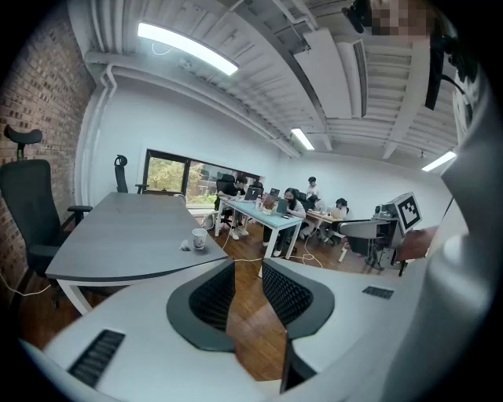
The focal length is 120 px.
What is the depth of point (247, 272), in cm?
136.7
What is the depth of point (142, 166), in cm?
169.6
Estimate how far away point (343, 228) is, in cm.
19.1
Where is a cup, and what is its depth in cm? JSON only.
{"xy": [200, 243], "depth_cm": 51.8}
